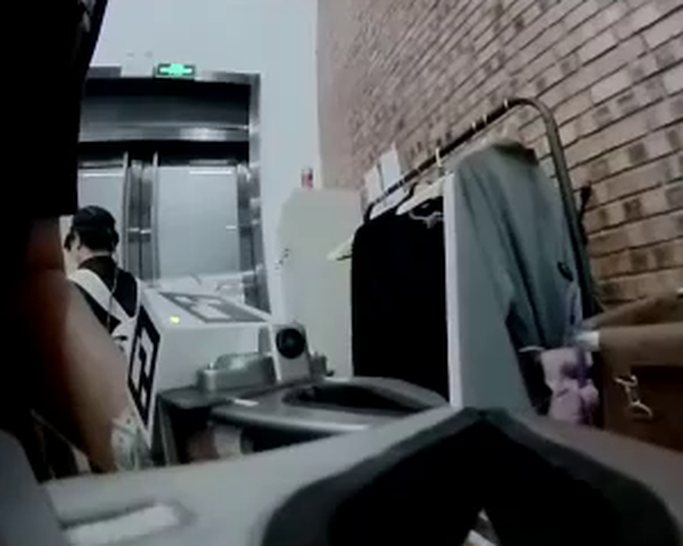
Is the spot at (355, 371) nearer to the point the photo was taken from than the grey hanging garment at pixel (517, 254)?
no
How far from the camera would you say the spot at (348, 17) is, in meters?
roughly 2.340m
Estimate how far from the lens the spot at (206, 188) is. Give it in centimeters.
roughly 301.4cm
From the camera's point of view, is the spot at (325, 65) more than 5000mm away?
no
